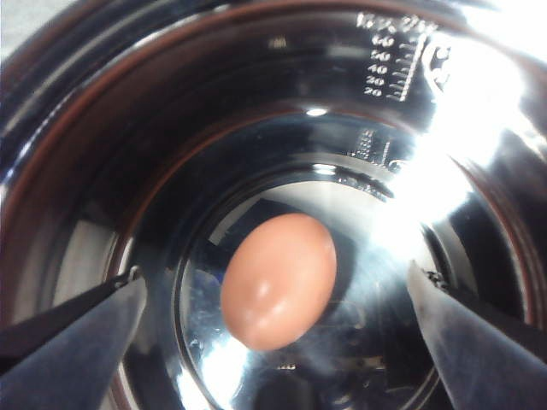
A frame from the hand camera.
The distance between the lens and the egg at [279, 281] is 6 in.
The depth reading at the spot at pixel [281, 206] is 9 in.
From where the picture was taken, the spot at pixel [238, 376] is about 8 in away.
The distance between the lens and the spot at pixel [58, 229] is 5 in.
